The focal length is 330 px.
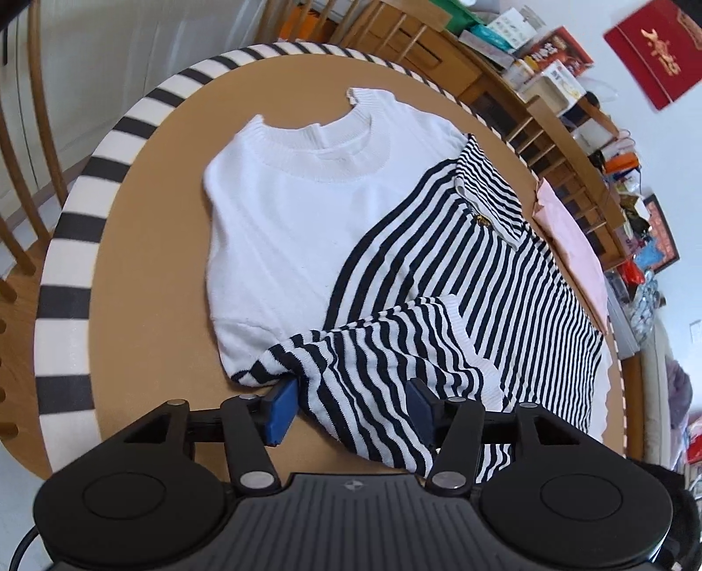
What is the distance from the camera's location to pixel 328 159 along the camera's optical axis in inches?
9.41

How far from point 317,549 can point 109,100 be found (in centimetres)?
108.2

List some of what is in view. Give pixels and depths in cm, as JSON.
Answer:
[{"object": "round brown table", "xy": [148, 245], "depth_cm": 15.1}, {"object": "folded pink cloth", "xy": [570, 237], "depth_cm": 54.0}, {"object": "cluttered wooden shelf", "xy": [548, 88], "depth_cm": 66.8}, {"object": "striped sleeve", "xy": [373, 359], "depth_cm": 18.6}]

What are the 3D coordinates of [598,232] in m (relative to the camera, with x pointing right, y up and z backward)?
(0.843, 0.263, -0.872)

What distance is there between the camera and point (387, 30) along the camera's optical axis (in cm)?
71.9

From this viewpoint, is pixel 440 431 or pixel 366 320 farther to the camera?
pixel 366 320

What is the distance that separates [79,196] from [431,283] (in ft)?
0.832

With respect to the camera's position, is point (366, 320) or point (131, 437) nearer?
point (131, 437)

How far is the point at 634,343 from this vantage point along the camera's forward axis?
1097 millimetres

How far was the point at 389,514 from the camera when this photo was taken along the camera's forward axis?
1.98 inches

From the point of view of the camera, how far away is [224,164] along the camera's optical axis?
185 millimetres

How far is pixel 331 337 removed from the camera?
17.7cm

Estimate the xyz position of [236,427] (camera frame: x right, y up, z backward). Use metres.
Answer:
(-0.032, -0.032, -0.083)

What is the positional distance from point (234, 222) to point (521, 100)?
0.935 metres

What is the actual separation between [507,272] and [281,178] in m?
0.251

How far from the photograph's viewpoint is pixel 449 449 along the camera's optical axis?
2.84 inches

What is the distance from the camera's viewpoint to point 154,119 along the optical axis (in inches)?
6.88

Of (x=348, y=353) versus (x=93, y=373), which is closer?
(x=93, y=373)
